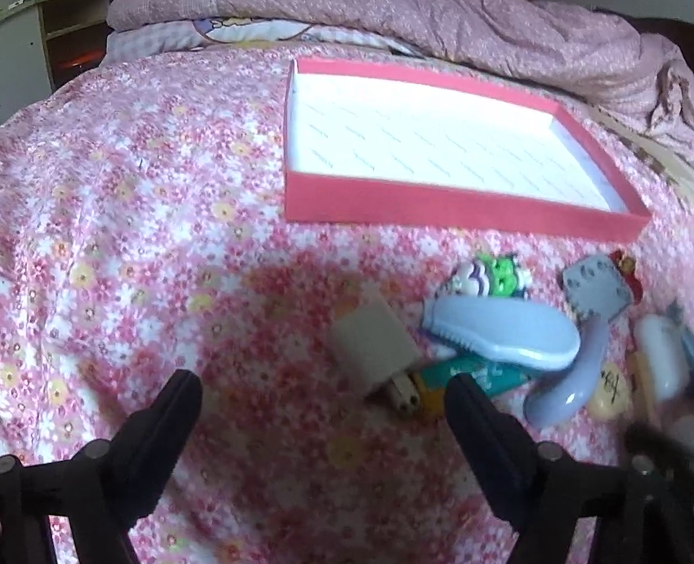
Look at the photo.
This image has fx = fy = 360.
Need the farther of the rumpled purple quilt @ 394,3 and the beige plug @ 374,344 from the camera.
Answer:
That would be the rumpled purple quilt.
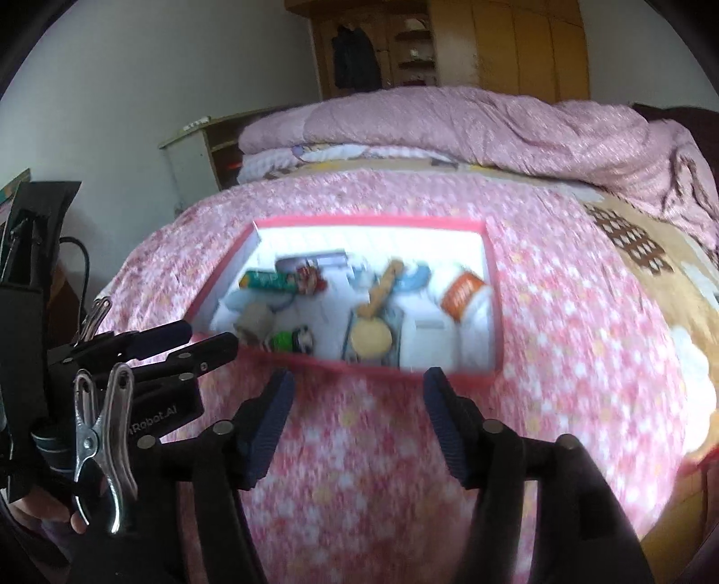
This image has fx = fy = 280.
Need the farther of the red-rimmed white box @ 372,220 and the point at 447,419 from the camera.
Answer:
That would be the red-rimmed white box @ 372,220.
